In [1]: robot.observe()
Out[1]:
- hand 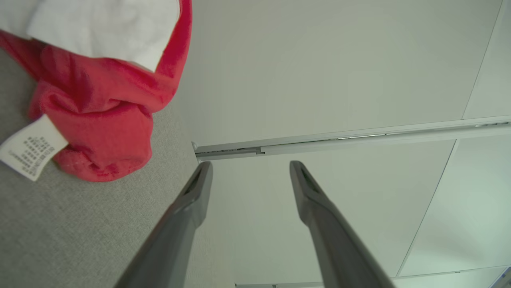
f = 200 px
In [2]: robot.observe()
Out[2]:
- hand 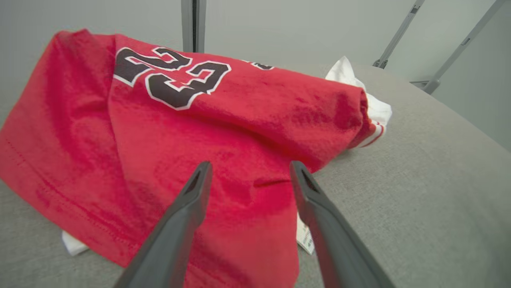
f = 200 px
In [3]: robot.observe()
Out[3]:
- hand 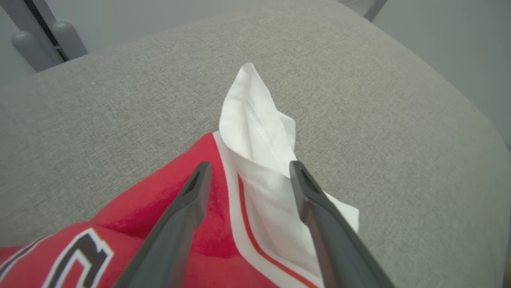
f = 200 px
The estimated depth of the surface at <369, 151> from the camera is 19.4 cm.
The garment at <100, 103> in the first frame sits 12.3 cm from the camera.
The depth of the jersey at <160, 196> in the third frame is 10.6 cm.
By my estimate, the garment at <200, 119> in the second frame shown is 16.1 cm from the camera.
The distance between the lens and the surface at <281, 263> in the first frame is 112.4 cm.
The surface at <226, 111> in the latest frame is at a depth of 12.2 cm.
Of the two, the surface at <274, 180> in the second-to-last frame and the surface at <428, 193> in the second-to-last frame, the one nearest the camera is the surface at <274, 180> in the second-to-last frame.
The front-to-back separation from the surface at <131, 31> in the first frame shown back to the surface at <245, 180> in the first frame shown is 73.7 cm.
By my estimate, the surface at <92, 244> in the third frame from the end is 14.6 cm from the camera.
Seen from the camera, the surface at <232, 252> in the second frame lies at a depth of 12.0 cm.
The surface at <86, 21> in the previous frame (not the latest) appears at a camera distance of 46.1 cm.
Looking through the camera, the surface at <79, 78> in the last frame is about 18.0 cm away.
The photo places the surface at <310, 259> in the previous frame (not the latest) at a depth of 14.5 cm.
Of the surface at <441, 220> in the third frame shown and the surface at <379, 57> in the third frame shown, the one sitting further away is the surface at <379, 57> in the third frame shown.
